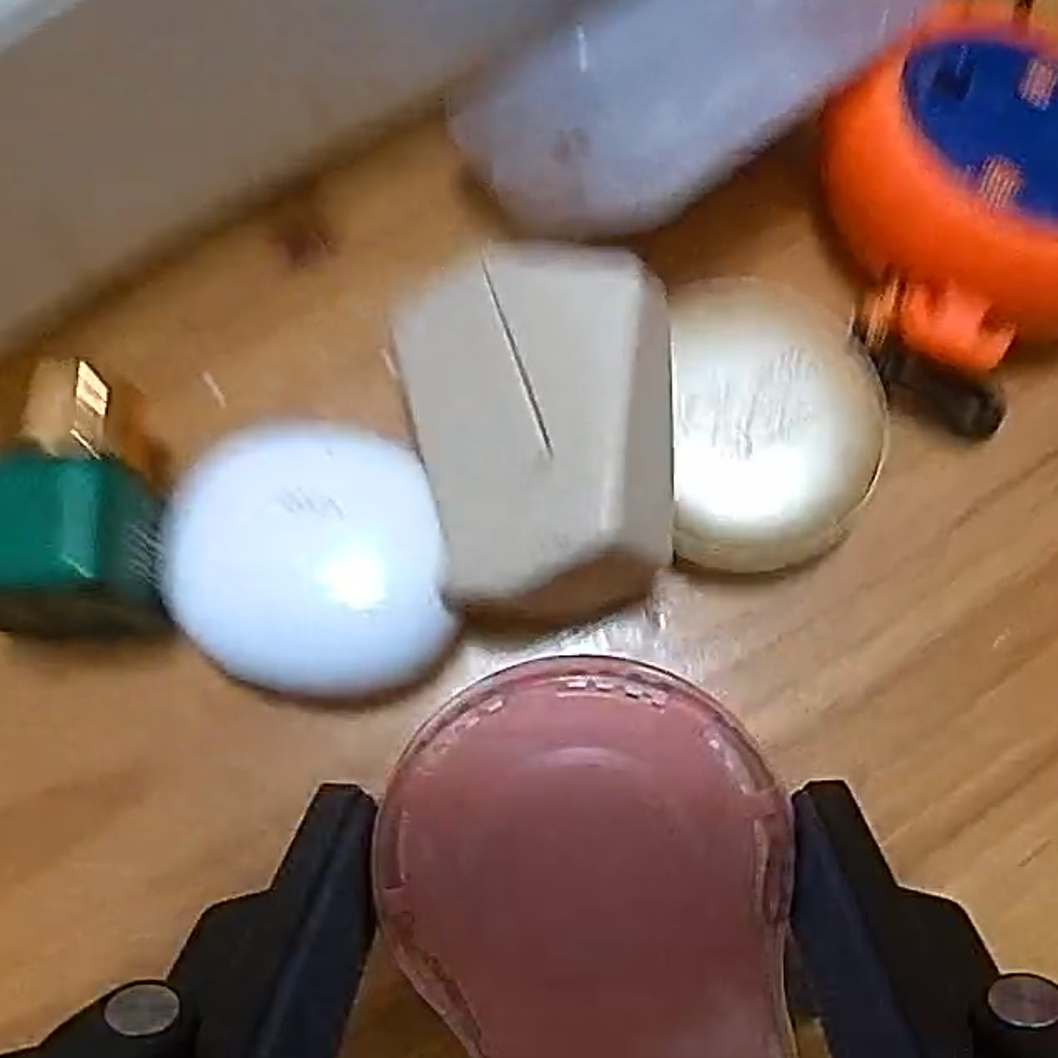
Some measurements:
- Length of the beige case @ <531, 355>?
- Looks like 61 mm.
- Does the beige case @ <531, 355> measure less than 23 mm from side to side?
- No.
